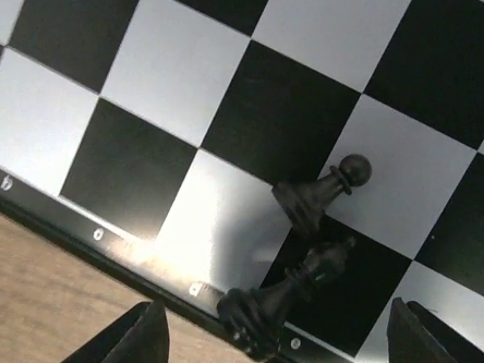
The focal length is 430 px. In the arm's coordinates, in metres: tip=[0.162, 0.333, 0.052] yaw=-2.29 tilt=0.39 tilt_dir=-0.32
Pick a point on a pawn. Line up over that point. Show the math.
Pawn: at (322, 194)
Spot straight below the gripper: (284, 308)
Gap right in the image ≈ 0.009 m
Gap up in the image ≈ 0.029 m
Image right, in the arm's axes = (cos(yaw), sin(yaw)) = (cos(-2.29), sin(-2.29)) = (-0.659, -0.752)
Image up, in the arm's axes = (-sin(yaw), cos(yaw)) = (0.752, -0.659)
Move = gap right × image right + gap up × image up = 0.009 × (-0.659, -0.752) + 0.029 × (0.752, -0.659) = (0.016, -0.026) m
Target = tip + move = (0.162, 0.333) + (0.016, -0.026) = (0.178, 0.307) m
Length of the move = √(0.016² + (-0.026)²) = 0.031 m
Lined up to begin with (within 0.02 m)? 0.031 ≥ 0.02, so no
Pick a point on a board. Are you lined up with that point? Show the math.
Board: at (174, 55)
Spot straight below the gripper: (284, 308)
Gap right in the image ≈ -0.030 m
Gap up in the image ≈ 0.065 m
Image right, in the arm's axes = (cos(yaw), sin(yaw)) = (cos(-2.29), sin(-2.29)) = (-0.659, -0.752)
Image up, in the arm's axes = (-sin(yaw), cos(yaw)) = (0.752, -0.659)
Move = gap right × image right + gap up × image up = -0.030 × (-0.659, -0.752) + 0.065 × (0.752, -0.659) = (0.069, -0.020) m
Target = tip + move = (0.162, 0.333) + (0.069, -0.020) = (0.231, 0.313) m
Length of the move = √(0.069² + (-0.020)²) = 0.072 m
Lined up (within 0.02 m)? 0.072 ≥ 0.02, so no
